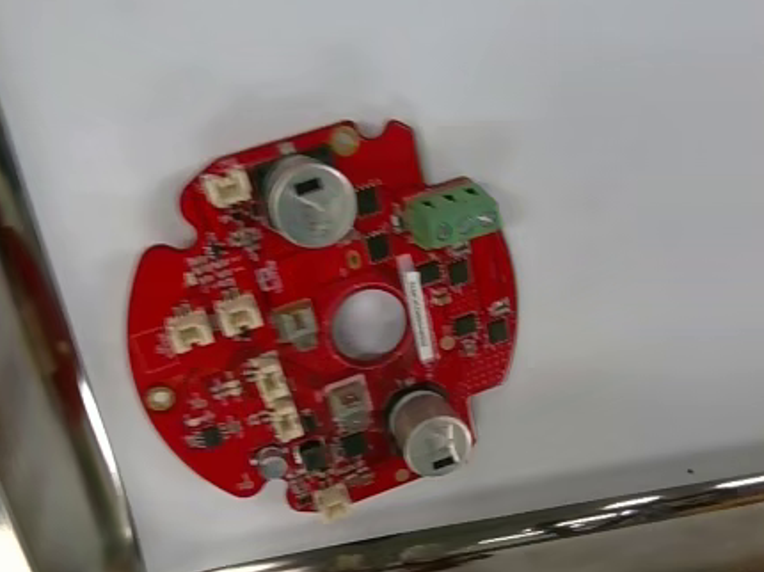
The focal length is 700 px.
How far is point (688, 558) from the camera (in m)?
0.187
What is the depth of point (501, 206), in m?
0.162
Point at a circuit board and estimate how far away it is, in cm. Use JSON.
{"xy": [238, 354], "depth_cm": 15.6}
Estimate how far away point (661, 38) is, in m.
0.150
